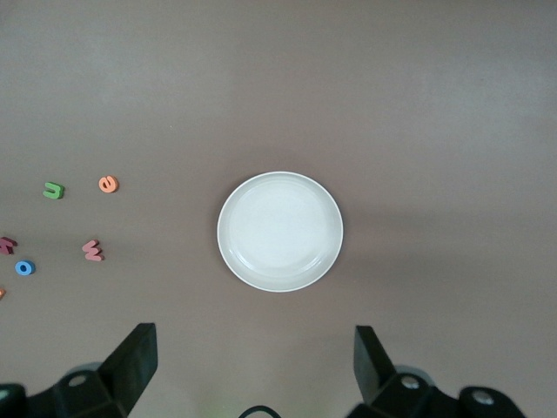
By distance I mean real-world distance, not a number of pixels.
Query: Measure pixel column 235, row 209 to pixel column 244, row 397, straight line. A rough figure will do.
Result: 36 cm
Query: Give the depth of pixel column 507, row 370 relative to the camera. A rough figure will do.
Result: 63 cm
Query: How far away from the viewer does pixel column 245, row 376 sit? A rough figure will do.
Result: 62 cm
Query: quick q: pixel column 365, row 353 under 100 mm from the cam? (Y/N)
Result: N
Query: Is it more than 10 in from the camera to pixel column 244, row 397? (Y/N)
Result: Y
